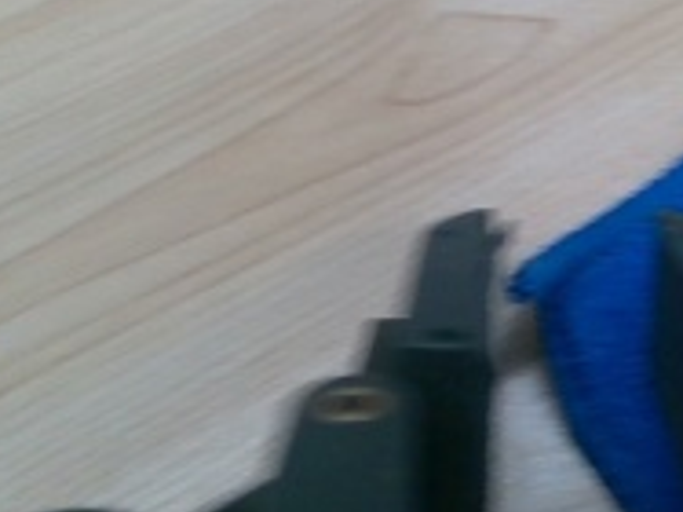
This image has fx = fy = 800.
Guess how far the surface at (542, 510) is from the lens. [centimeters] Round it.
I'd say 10 cm.

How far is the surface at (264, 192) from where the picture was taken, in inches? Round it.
Roughly 5 in from the viewpoint.

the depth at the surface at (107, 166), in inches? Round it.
Roughly 5 in from the viewpoint.

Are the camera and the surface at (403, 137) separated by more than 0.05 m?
Yep.

